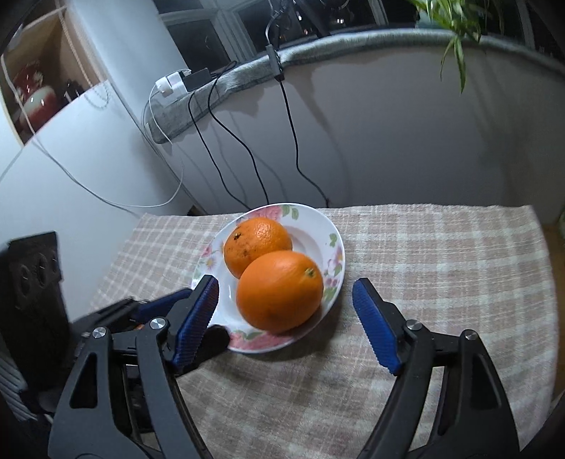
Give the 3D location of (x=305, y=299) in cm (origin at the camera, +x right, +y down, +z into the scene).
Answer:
(1.6, 4.8, 14.7)

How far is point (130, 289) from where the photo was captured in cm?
33.8

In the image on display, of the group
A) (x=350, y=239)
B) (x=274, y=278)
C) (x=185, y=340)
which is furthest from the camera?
(x=350, y=239)

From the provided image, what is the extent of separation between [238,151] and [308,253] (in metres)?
0.344

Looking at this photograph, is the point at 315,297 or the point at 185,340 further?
the point at 315,297

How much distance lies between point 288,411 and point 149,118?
0.659 metres

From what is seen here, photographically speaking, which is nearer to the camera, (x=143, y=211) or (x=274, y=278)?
(x=274, y=278)

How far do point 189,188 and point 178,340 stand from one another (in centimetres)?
66.3

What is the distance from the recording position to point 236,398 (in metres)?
0.166

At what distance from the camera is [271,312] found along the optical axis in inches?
5.88

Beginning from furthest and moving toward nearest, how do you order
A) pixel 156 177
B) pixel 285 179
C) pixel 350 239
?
pixel 156 177 > pixel 285 179 > pixel 350 239

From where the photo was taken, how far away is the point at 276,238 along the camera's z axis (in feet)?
0.693

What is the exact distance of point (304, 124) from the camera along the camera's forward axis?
37.8cm

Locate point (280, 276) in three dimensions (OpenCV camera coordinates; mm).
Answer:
(-2, 32, 149)

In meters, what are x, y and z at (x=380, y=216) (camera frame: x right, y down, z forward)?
(0.117, -0.015, 0.244)

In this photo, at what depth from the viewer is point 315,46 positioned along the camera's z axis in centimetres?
24.7

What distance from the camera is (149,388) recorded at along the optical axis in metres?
0.042

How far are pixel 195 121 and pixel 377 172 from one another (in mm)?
414

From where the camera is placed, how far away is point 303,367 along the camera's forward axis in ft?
0.562

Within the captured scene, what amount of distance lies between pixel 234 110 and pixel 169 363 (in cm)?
44.2

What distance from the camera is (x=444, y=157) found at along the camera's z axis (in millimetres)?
316

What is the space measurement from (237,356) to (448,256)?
24.2 cm

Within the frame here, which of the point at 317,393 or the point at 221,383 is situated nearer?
the point at 317,393
